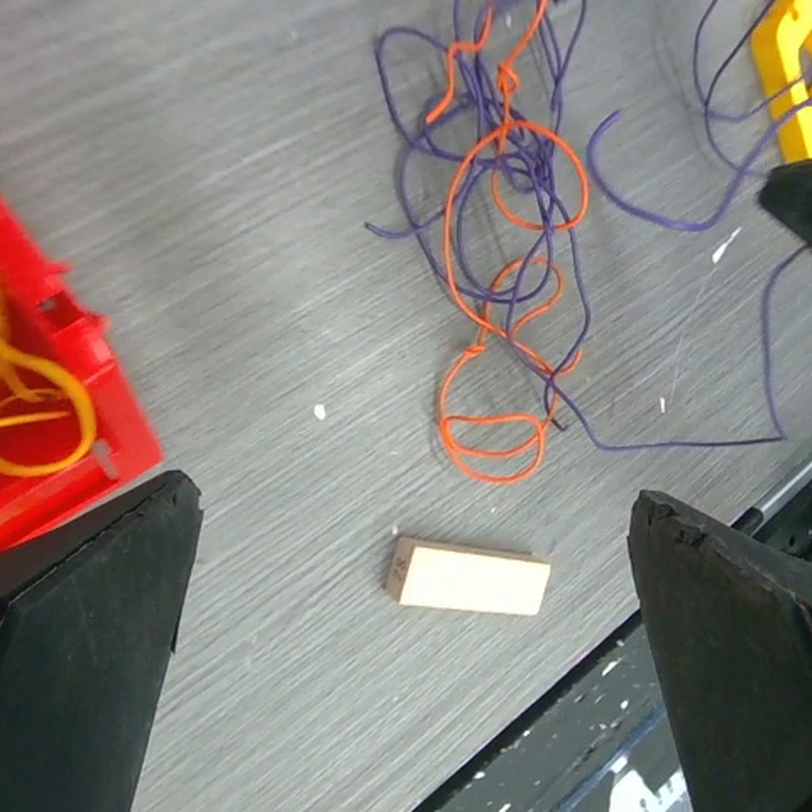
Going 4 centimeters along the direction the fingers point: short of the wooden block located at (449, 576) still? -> yes
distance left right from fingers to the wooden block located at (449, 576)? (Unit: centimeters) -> 1.3 centimeters to the right
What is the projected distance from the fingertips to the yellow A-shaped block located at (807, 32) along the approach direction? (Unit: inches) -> about 11.5 inches
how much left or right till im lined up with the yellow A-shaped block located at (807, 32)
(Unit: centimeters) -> 19.4 centimeters to the right
